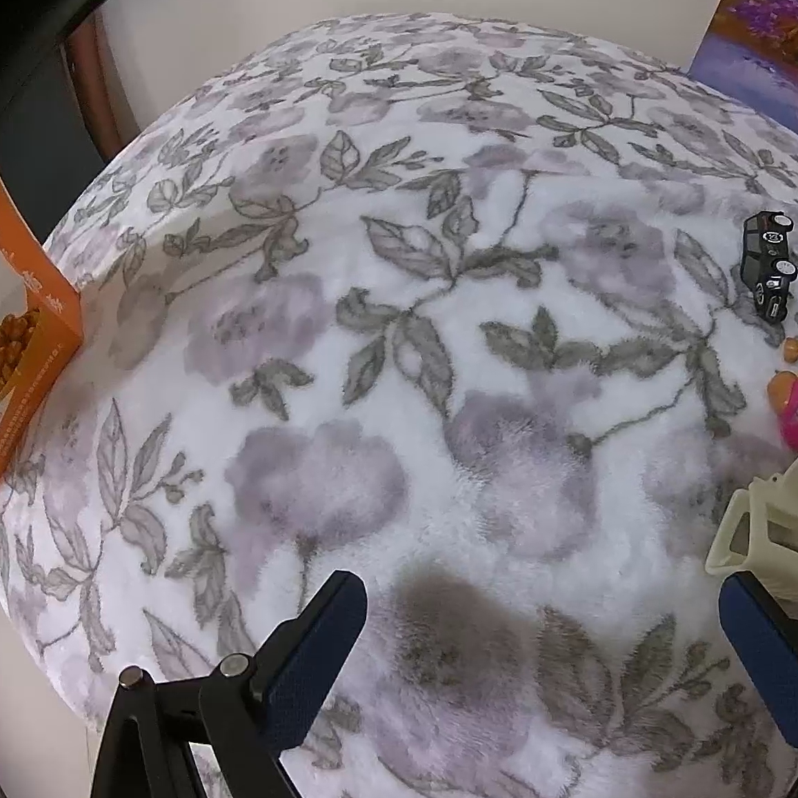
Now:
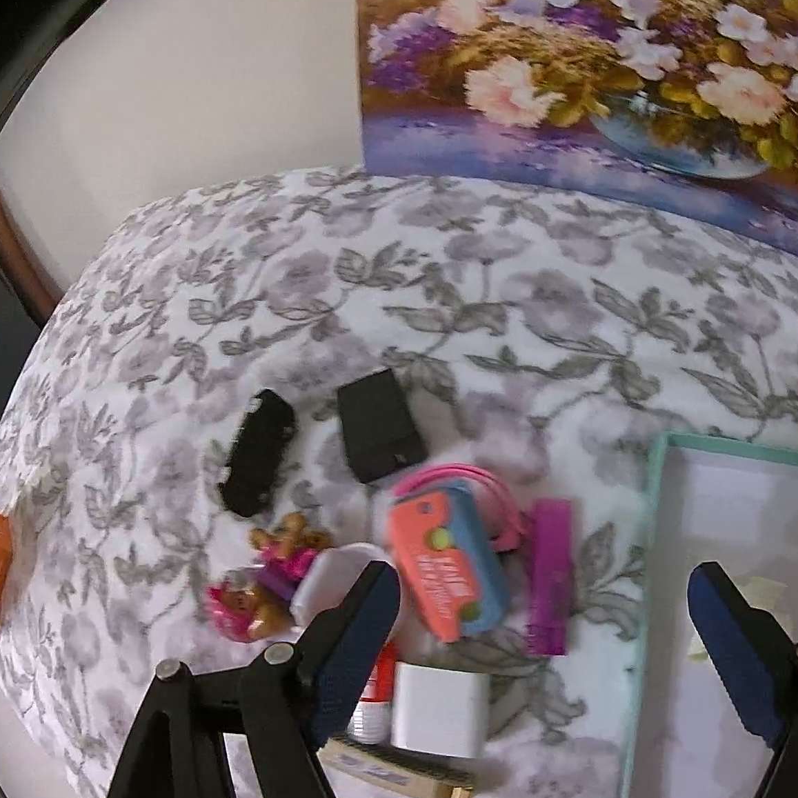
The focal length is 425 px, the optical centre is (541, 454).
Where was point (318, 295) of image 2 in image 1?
[728, 157]
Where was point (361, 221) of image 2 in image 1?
[721, 115]
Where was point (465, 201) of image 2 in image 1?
[795, 145]
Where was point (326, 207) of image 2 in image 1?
[671, 85]
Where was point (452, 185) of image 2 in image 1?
[776, 125]
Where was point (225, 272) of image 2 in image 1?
[579, 85]
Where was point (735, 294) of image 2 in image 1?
out of view
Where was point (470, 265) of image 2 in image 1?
out of view
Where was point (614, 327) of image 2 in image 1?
out of view
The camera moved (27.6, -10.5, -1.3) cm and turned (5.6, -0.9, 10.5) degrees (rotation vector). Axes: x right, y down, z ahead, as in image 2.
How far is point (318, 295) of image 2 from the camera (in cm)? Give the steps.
In image 1: (728, 157)
Lens distortion: too large to triangulate
Depth ≈ 27.6 cm
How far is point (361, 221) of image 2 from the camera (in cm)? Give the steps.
In image 1: (721, 115)
Lens distortion: too large to triangulate
Depth ≈ 31.4 cm
